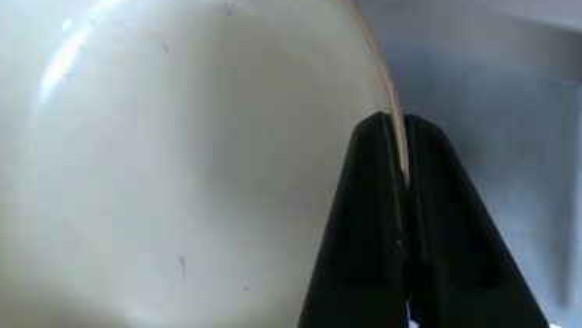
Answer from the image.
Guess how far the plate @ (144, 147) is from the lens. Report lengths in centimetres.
Somewhere near 18.8 centimetres.
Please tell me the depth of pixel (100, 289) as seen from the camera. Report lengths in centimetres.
Roughly 18.6 centimetres from the viewpoint.
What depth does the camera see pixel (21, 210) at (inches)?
The depth is 7.4 inches.
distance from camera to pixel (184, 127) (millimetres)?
182 millimetres from the camera.
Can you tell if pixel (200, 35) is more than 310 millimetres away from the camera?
No
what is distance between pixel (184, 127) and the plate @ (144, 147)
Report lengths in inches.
Approximately 0.7 inches.
